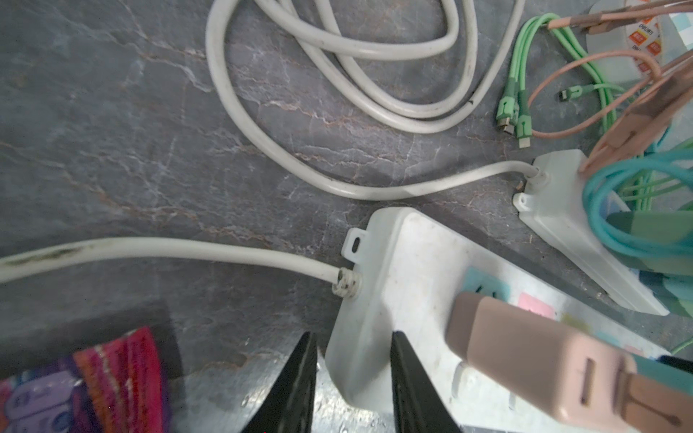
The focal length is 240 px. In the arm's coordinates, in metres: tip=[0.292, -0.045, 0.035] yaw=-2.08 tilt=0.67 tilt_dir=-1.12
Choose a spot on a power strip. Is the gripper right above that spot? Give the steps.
Power strip: pixel (408, 262)
Going straight down, the gripper lands at: (349, 346)
Offset right in the picture ~ 0.024 m
Offset up in the picture ~ 0.031 m
Picture right, in the arm's axes = (cos(yaw), sin(yaw)) = (cos(-2.08), sin(-2.08)) = (-0.487, -0.873)
Picture up, in the arm's axes = (-sin(yaw), cos(yaw)) = (0.873, -0.487)
Move = offset right * picture right + offset up * picture up = 0.024 * (-0.487, -0.873) + 0.031 * (0.873, -0.487) = (0.015, -0.036) m
New position = tip + move = (0.292, -0.045) + (0.015, -0.036) = (0.307, -0.081) m
Distance to move = sqrt(0.015**2 + (-0.036)**2) = 0.039 m
Lined up (within 0.02 m)? 0.039 >= 0.02, so no
